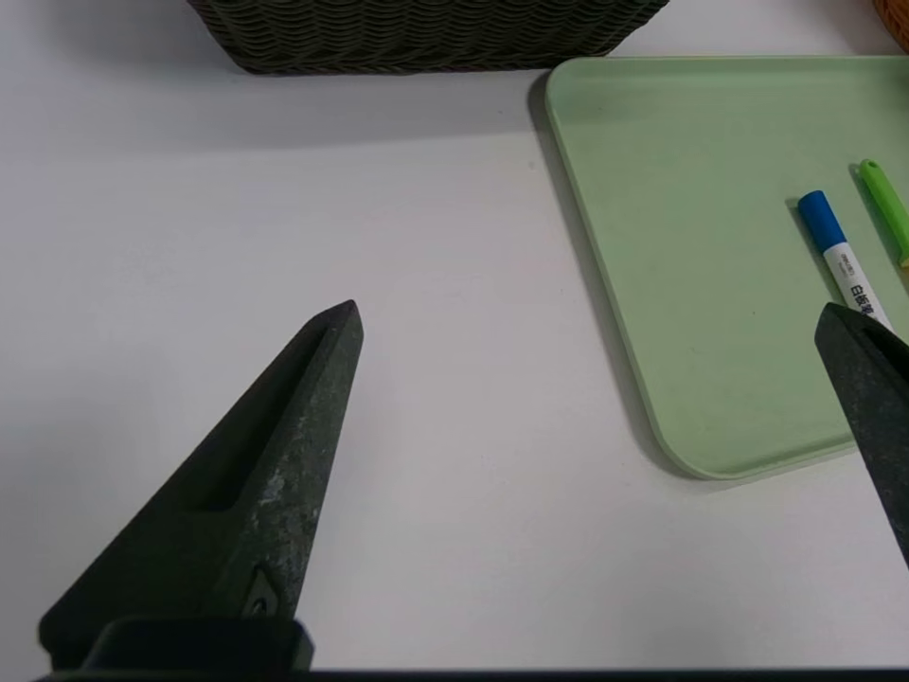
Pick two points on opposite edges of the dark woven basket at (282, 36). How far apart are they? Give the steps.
Physical size: about 22.8 cm
Edge pixels: (214, 36), (626, 36)
Size in pixels = 626 - 214 = 412 px
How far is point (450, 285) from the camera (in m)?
0.317
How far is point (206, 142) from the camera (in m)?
0.317
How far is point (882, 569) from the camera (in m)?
0.309
